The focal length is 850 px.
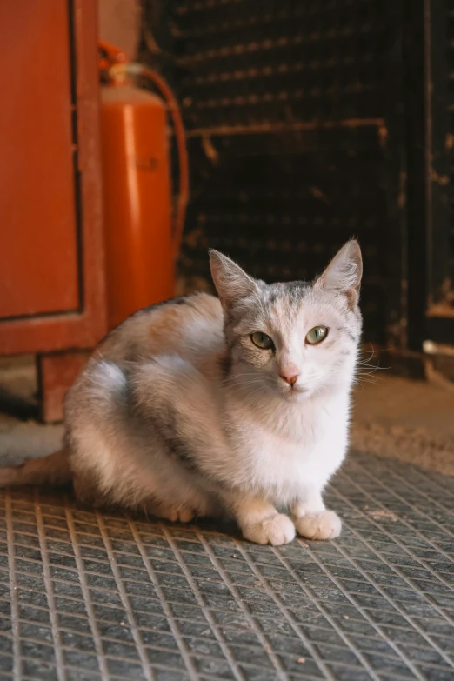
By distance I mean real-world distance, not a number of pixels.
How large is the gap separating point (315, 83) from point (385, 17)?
1.17 feet

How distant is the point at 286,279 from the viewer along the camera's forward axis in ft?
11.0

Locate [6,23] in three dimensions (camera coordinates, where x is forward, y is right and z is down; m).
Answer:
(2.30, -0.59, -0.85)

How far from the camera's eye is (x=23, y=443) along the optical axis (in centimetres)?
231

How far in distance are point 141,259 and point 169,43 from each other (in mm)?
1074

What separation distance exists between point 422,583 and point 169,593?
44 cm

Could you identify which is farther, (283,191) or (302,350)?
(283,191)

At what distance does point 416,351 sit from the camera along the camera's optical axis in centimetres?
305

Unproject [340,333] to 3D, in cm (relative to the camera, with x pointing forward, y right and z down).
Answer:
(157, 21, -1)

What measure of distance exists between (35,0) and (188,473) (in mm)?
1439

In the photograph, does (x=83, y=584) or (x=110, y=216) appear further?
(x=110, y=216)

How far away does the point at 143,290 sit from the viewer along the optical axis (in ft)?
10.3

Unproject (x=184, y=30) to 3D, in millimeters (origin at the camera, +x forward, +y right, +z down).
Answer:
(3555, -175, -1292)

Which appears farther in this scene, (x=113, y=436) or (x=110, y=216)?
(x=110, y=216)

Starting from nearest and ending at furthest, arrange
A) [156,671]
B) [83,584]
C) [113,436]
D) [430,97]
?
[156,671], [83,584], [113,436], [430,97]

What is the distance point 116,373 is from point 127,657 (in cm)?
68

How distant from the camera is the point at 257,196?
11.2 ft

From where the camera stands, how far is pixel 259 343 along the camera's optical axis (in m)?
1.55

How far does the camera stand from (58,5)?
7.91 ft

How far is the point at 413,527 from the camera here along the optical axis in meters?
1.75

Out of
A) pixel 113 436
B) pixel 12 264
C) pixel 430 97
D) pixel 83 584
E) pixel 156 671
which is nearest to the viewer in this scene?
pixel 156 671

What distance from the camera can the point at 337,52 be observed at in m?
3.05

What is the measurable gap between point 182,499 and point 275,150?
1.92m
